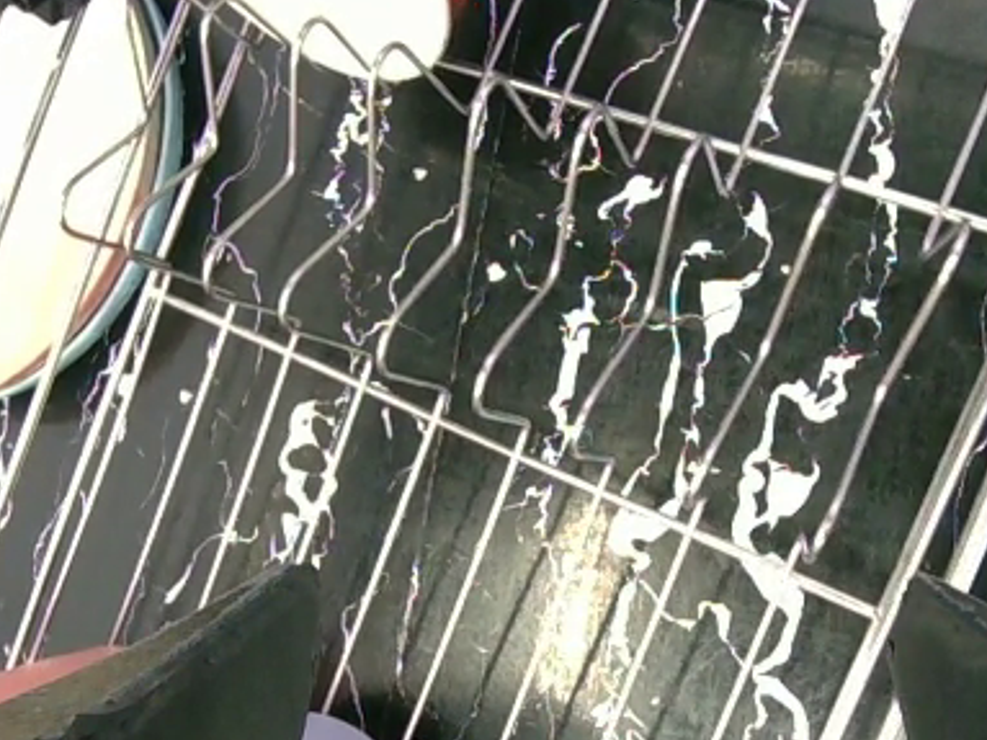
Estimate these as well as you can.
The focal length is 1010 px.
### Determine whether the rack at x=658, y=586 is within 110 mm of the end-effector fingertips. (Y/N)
N

